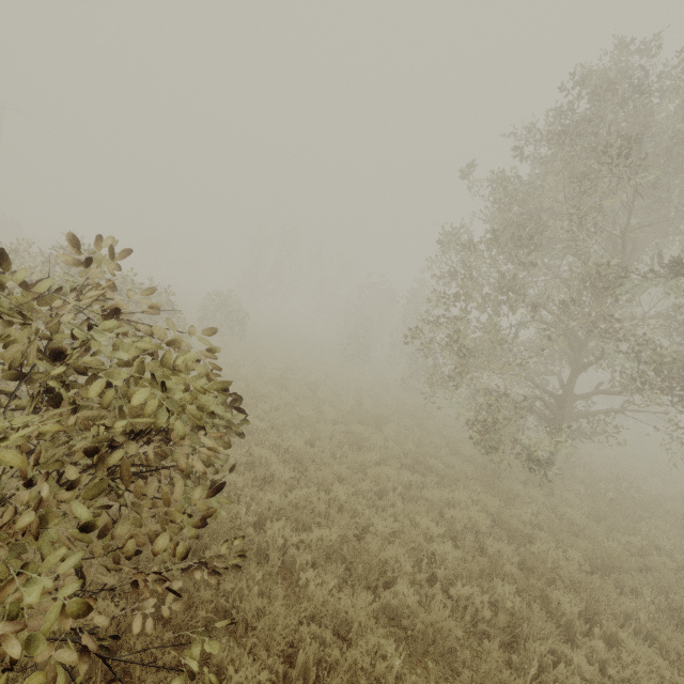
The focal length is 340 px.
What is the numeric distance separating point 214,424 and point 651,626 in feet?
25.0

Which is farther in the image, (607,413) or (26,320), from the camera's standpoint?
(607,413)

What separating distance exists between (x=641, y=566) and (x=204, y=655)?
913cm

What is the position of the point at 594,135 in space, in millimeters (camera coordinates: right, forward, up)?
(5243, 7094, 4290)

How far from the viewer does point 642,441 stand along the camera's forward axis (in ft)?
71.7

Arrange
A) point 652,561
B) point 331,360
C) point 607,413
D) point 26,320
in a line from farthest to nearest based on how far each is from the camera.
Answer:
point 331,360
point 607,413
point 652,561
point 26,320

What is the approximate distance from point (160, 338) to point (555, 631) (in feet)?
20.8

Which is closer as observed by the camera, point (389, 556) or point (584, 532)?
point (389, 556)

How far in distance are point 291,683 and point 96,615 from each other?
2458 millimetres

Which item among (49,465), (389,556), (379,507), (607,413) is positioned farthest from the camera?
(607,413)

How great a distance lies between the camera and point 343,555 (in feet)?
18.1

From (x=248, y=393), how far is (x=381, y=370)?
43.8 ft

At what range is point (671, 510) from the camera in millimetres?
10961

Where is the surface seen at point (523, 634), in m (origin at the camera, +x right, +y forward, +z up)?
(2.52, 4.75, -4.06)

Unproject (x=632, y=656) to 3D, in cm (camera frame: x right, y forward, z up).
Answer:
(373, 440, -405)

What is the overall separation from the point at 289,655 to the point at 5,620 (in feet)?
10.8

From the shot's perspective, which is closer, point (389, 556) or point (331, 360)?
point (389, 556)

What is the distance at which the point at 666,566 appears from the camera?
23.6 ft

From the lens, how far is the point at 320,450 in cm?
879

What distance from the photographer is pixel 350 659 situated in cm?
340

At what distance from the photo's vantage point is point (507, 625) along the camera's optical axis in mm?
4691

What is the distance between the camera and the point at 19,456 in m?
1.79
